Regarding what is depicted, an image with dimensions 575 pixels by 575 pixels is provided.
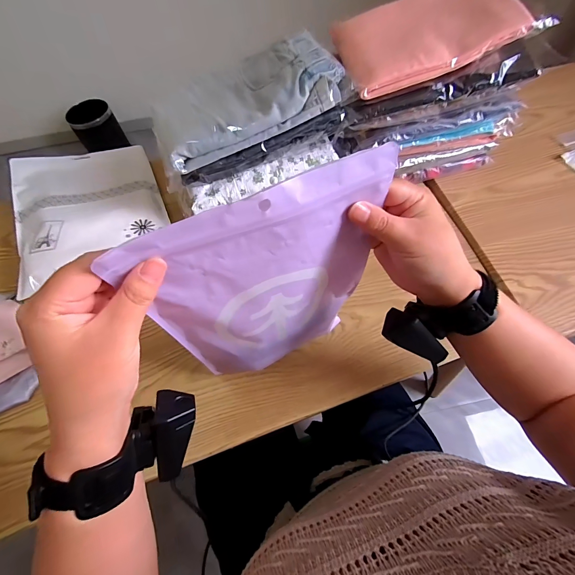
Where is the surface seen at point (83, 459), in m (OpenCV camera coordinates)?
(-0.125, 0.106, 0.191)

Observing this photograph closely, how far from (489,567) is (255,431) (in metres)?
0.275

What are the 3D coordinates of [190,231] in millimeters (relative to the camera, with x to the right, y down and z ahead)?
(-57, -33, 183)

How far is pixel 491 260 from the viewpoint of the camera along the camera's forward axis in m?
0.497

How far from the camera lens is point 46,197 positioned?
532mm

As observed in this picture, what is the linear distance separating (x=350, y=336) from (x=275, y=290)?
23.7 cm

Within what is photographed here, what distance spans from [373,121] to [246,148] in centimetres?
19.4

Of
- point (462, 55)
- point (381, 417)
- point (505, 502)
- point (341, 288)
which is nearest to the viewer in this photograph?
point (505, 502)

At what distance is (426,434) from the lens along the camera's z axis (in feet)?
1.907

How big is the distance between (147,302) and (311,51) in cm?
45.2

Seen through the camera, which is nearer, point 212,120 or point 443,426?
point 212,120

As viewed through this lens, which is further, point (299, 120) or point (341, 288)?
point (299, 120)

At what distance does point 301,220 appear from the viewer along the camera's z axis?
20.6 centimetres

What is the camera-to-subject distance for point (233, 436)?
0.393m

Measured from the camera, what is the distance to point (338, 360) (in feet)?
1.447

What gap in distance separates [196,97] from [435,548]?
0.596 metres

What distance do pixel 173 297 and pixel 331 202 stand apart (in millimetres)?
130

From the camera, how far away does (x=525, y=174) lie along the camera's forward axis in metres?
0.654

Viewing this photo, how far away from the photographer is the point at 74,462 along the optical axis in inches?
7.42

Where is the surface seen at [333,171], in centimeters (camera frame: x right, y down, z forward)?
(2.9, -7.4, 19.6)

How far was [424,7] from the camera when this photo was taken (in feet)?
1.442

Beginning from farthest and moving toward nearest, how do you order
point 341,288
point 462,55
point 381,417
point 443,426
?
point 443,426 → point 381,417 → point 462,55 → point 341,288

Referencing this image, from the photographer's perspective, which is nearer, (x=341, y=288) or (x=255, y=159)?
(x=341, y=288)
